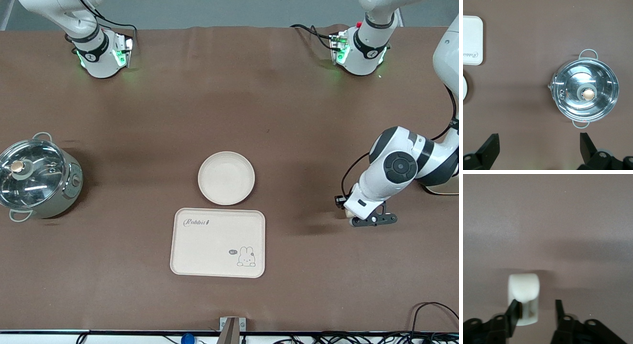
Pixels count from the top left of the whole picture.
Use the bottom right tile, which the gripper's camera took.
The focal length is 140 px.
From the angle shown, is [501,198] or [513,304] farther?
[501,198]

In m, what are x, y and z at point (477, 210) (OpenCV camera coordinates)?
(-0.096, -0.065, 0.183)

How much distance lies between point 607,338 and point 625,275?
5.02 inches

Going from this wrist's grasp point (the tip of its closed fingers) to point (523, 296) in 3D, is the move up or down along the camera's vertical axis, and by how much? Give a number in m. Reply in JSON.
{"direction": "up", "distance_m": 0.025}

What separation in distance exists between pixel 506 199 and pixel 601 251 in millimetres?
146

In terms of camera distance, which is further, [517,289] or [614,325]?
[614,325]

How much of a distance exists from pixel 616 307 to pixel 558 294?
0.089 m

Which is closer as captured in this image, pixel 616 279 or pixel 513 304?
pixel 513 304

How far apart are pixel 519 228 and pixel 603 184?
125mm

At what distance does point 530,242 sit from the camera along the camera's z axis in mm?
189

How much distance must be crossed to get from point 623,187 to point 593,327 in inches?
6.89

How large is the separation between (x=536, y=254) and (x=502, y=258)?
0.047m

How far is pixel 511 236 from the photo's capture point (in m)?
0.188

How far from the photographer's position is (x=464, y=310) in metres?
0.203

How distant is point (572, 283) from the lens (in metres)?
0.197

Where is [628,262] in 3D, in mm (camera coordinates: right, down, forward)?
(113, 4, 193)

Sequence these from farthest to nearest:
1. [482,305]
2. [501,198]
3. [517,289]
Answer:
[482,305] → [501,198] → [517,289]

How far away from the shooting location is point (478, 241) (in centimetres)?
18.9

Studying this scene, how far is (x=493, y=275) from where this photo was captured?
0.195 m

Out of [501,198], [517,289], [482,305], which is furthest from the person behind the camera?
[482,305]

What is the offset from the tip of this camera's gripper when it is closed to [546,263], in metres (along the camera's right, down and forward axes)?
(0.012, -0.058, 0.030)

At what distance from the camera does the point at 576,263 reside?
0.193m

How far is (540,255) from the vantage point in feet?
0.629

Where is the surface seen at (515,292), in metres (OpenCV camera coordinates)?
(-0.033, 0.035, 0.142)

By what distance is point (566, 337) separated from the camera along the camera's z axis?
0.287 ft

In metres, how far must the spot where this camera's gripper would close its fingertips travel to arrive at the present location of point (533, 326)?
0.057

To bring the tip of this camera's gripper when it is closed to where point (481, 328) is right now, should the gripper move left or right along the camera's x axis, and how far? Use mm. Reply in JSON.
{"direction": "left", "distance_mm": 40}
